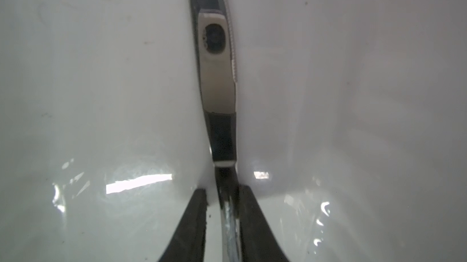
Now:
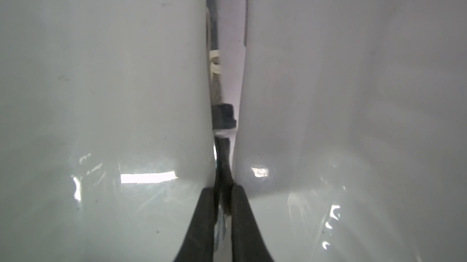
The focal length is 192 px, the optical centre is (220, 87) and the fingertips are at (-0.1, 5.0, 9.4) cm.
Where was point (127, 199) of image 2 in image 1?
[114, 208]
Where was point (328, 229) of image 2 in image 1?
[319, 226]
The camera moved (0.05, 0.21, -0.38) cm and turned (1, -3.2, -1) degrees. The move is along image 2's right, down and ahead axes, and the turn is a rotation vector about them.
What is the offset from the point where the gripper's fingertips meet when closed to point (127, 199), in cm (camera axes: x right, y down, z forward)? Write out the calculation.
Same point in image 1: (114, 208)
Lens distortion: small
Without the rotation = (114, 208) rotated by (-1, 3.2, 1) degrees = (124, 207)
Parallax in y = 207 - 199 = 8 px, too small to triangulate
Depth ~ 9.6 cm
Right of the camera ~ -4.6 cm
Down from the camera ~ 5.2 cm
Offset = (right, down, depth) - fingertips = (-4.6, 5.2, 9.6) - (-0.1, 5.0, 9.4) = (-4.5, 0.2, 0.2) cm
Between the fingers? maybe
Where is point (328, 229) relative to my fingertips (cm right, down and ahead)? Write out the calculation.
Same point in image 1: (319, 226)
Lens distortion: small
Without the rotation = (319, 226) rotated by (-1, 3.2, 1) degrees = (332, 238)
Parallax in y = 238 - 229 = 9 px, too small to triangulate
Depth ~ 10.4 cm
Right of the camera ~ 5.9 cm
Down from the camera ~ 7.2 cm
Offset = (right, down, depth) - fingertips = (5.9, 7.2, 10.4) - (-0.1, 5.0, 9.4) = (6.0, 2.2, 1.0) cm
Between the fingers? no
